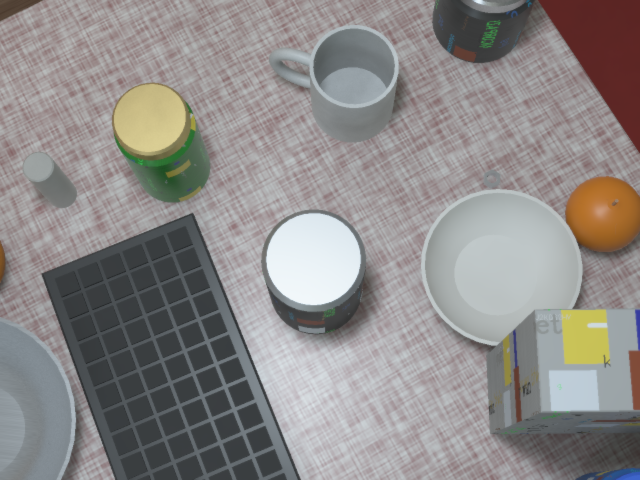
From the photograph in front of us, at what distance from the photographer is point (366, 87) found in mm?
871

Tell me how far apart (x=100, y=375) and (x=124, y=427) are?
4.4 centimetres

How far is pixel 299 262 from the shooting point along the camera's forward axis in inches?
28.60

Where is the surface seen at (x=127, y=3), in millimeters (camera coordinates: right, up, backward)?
(-166, 205, -897)

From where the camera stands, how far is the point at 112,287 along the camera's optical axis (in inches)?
32.24

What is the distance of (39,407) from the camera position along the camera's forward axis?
80.6 cm

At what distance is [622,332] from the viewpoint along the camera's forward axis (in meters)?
0.615

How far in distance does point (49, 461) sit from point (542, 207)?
0.426 metres

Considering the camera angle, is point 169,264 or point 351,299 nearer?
point 351,299

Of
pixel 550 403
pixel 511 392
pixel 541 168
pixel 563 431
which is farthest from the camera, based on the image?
pixel 541 168

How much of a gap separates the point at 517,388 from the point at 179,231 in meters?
0.302

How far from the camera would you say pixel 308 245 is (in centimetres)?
72.9

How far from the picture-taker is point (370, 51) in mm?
837

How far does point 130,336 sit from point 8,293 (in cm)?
11.1

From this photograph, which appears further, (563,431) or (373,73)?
(373,73)

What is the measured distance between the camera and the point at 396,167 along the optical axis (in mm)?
858

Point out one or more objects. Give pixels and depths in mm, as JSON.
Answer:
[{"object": "bowl", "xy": [499, 263], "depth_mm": 833}, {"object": "jar", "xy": [161, 142], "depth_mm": 739}]

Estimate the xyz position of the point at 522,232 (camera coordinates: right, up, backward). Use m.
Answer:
(0.163, 0.006, -0.834)
